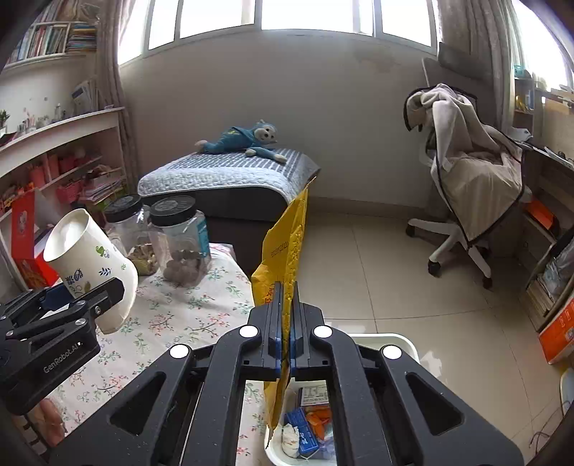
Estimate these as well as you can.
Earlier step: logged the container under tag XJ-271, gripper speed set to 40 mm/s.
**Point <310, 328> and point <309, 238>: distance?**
97.0 cm

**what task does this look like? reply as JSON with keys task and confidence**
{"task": "picking up and moving household items with grippers", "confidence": "medium"}

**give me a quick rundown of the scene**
It's a bright room with a tiled floor, a bed with a blue plush toy on it, and an office chair with a blanket thrown over it. Up front, black grippers are near a white cup with small markings and a crumpled yellow item, above a white container of assorted things. A flower-patterned cloth with lidded clear jars on it is on the left, next to some shelves.

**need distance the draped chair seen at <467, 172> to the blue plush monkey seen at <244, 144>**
88.0 cm

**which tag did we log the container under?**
XJ-271

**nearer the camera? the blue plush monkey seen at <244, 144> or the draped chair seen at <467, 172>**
the draped chair

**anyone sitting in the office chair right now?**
No, nobody's in it.

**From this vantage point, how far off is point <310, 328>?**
8.4 cm

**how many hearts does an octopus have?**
Three

